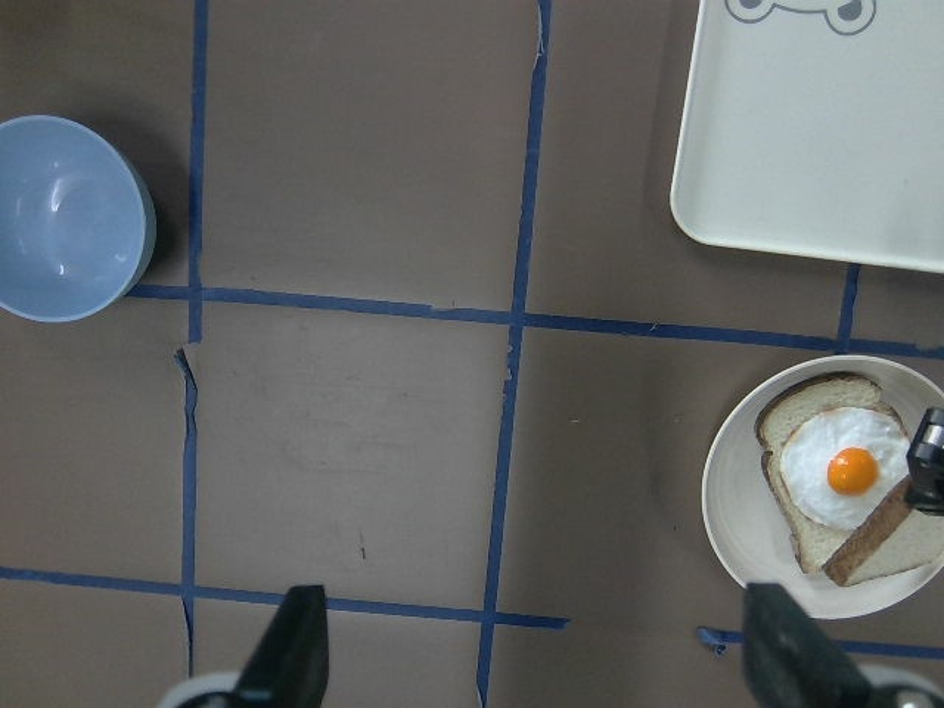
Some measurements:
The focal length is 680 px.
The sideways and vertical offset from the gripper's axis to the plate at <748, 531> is 196 millimetres to the right and 114 millimetres down.
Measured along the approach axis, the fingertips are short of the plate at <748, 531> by 351 millimetres.
